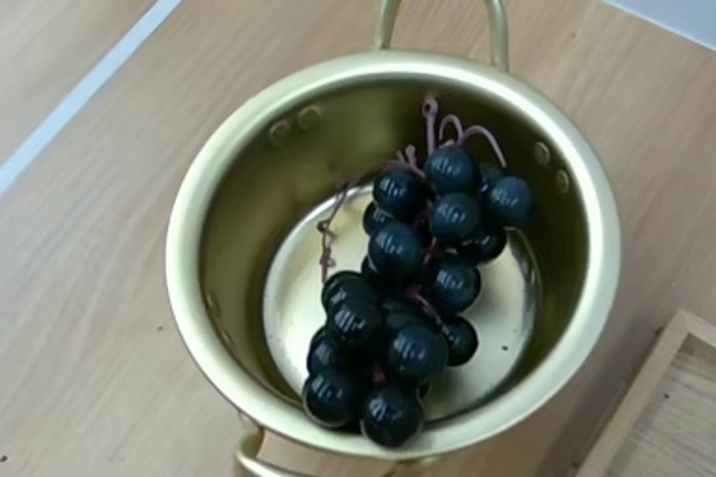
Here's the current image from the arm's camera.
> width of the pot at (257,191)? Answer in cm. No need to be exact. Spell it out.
sixteen centimetres
